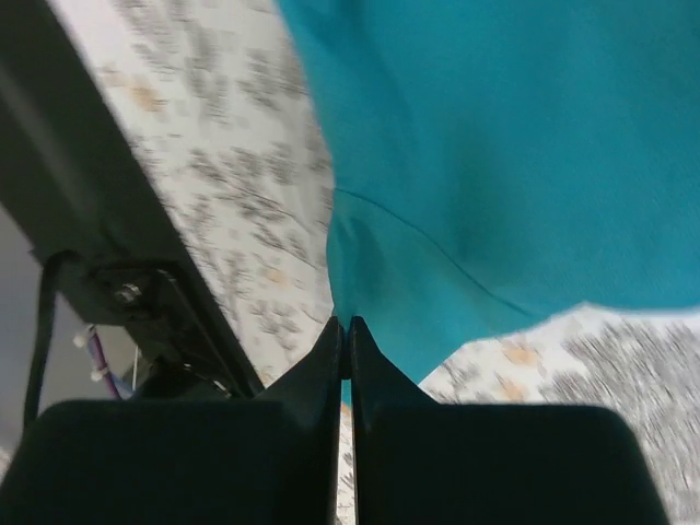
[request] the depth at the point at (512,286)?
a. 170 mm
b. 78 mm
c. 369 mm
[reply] a
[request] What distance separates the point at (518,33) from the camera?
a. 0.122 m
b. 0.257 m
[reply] a
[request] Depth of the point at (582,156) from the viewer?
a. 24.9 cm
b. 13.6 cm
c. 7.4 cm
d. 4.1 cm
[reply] b
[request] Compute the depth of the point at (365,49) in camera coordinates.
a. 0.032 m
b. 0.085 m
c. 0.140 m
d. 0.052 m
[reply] c
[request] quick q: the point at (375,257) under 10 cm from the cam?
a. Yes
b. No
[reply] b
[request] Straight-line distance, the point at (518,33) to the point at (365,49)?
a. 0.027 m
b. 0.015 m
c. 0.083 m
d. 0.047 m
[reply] d
